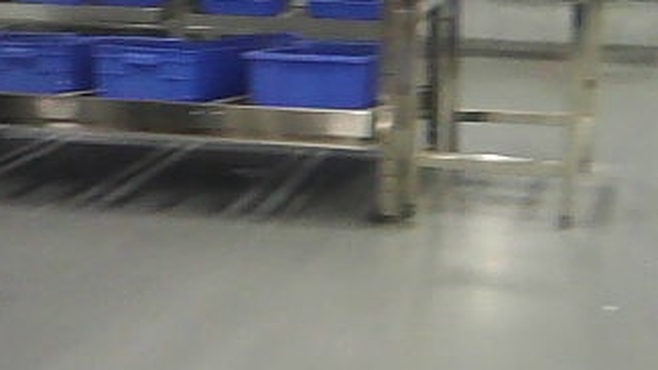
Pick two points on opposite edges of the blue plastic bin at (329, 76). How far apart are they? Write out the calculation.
Physical span ≈ 35.2 cm
Opposite edges: (250, 76), (378, 76)
Span in pixels = 378 − 250 = 128 px
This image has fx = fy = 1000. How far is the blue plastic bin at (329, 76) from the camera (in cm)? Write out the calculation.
Distance from the camera = focal length × physical span ÷ span in pixels = 1000 × 35.2 ÷ 128 = 275.0 cm
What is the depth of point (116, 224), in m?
2.905
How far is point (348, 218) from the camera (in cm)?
292.6
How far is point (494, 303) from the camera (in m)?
2.364
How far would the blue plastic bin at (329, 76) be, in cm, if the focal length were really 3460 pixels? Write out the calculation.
Distance from the camera = focal length × physical span ÷ span in pixels = 3460 × 35.2 ÷ 128 = 951.5 cm
